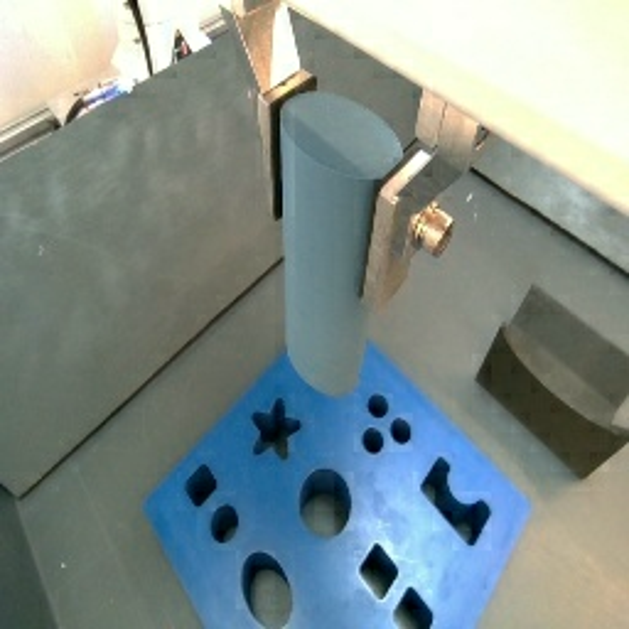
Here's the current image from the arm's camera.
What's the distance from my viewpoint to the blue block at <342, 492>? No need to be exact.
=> About 35 centimeters
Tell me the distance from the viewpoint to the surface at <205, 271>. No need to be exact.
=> About 46 centimeters
